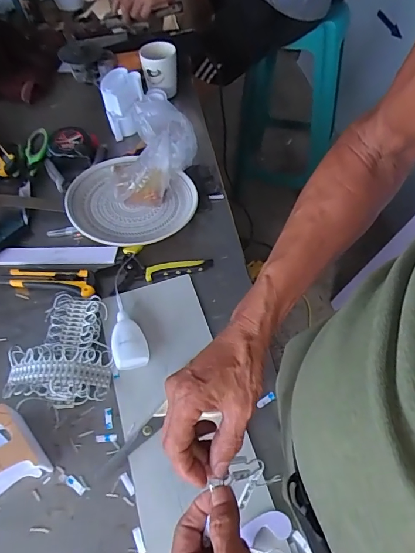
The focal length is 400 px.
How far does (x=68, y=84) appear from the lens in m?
0.931

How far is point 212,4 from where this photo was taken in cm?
108.4

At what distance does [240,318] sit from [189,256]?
0.262 meters

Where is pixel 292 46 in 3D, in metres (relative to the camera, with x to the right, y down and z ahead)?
(0.248, -0.669, 1.175)

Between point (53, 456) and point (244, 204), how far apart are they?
1.193 m

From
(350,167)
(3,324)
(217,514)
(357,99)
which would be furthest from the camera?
(357,99)

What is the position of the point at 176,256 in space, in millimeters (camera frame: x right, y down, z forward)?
(-48, -31, 613)

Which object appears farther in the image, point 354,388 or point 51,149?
point 51,149

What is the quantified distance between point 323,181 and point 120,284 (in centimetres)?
33.7

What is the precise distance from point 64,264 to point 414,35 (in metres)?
1.761

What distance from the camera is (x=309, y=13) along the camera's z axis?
3.592 feet

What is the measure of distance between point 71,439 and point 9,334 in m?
0.181

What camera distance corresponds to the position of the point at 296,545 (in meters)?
0.409

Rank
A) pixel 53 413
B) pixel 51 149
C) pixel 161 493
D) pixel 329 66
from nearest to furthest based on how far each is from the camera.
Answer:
pixel 161 493
pixel 53 413
pixel 51 149
pixel 329 66

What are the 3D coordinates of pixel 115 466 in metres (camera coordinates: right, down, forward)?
(-0.105, 0.216, 0.461)

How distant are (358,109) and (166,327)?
1564 millimetres

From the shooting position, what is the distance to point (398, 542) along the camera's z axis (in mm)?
222

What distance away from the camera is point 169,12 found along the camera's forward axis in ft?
3.278

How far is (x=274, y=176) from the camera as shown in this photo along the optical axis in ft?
5.050

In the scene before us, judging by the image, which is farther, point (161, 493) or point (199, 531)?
point (161, 493)

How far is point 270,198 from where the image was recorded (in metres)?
1.546

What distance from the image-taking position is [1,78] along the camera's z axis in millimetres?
862

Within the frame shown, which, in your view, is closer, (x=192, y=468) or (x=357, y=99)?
(x=192, y=468)
